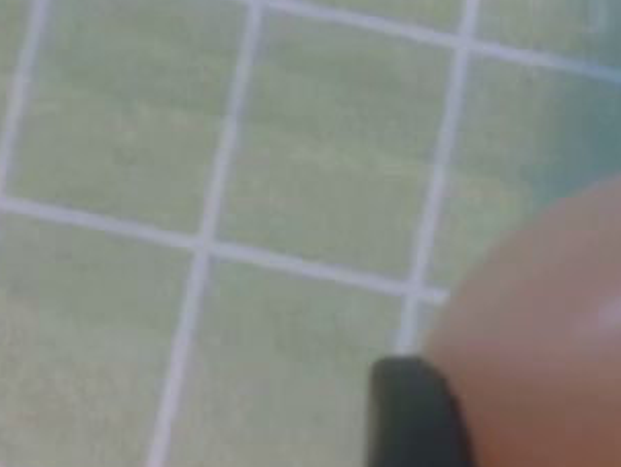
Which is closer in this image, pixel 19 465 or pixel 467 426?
pixel 467 426

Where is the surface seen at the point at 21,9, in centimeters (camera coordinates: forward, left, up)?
(23.1, 5.4, 4.2)

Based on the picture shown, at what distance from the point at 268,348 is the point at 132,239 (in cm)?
3.2

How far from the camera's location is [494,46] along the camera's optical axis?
0.785 ft

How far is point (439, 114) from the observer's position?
9.31 inches

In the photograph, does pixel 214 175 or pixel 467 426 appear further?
pixel 214 175

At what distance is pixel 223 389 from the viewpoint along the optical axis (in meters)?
0.226

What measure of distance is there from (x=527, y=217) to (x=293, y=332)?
49 mm

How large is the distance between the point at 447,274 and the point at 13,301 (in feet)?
0.263

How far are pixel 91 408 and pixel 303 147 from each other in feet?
0.204

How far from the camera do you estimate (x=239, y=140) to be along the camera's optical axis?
232 mm

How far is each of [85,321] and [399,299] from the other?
0.191 feet

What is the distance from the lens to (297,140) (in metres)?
0.233

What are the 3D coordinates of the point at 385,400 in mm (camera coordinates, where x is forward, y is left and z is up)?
(107, -6, -14)

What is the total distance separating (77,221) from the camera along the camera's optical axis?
227 mm

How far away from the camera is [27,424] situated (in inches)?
8.74

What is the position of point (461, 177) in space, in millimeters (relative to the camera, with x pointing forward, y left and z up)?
(235, -28, 10)

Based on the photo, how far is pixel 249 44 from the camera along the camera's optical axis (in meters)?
0.234

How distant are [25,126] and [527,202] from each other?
95 mm

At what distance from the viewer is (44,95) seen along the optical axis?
22.9cm

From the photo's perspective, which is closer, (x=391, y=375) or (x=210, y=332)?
(x=391, y=375)
